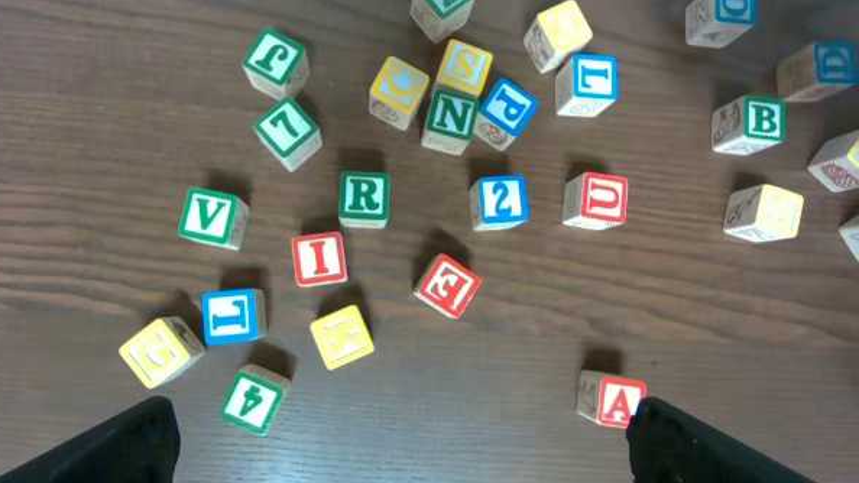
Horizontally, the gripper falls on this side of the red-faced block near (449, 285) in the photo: left
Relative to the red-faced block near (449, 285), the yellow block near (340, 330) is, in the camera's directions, 2.6 in to the left, 1.0 in down and 0.3 in back.
